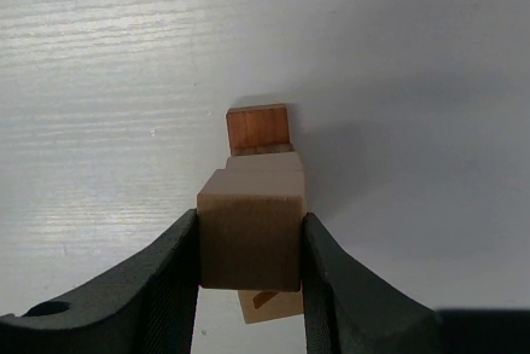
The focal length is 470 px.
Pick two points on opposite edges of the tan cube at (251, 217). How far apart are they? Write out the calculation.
Physical size ≈ 4.1 cm
Edges: (251, 172), (251, 289)
Apparent size = 289 - 172 = 117 px
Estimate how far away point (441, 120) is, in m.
0.245
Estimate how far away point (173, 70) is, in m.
0.238
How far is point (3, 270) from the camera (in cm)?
26.6
